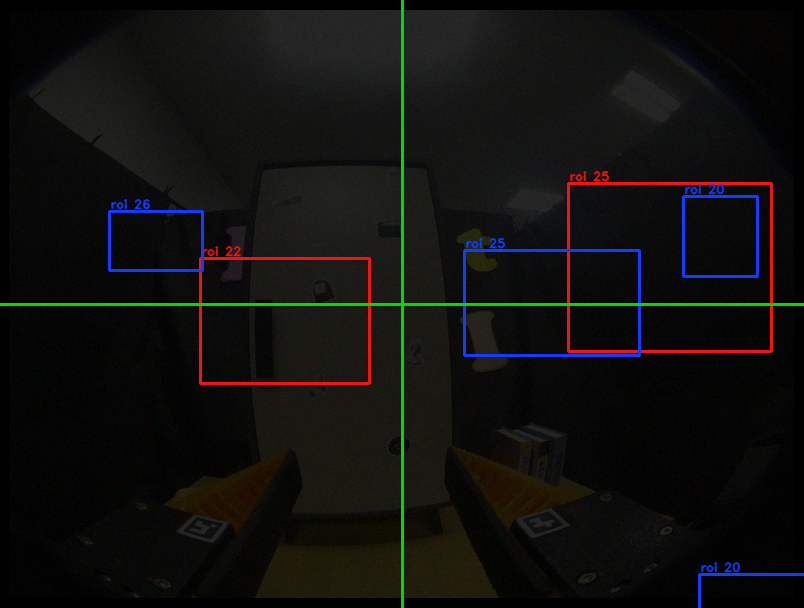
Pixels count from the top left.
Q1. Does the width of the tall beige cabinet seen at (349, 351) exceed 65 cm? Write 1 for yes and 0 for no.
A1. 0

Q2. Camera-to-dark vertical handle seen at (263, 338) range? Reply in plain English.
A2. Around 46.8 cm.

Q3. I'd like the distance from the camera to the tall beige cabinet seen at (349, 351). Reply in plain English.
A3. Roughly 49.5 cm from the viewpoint.

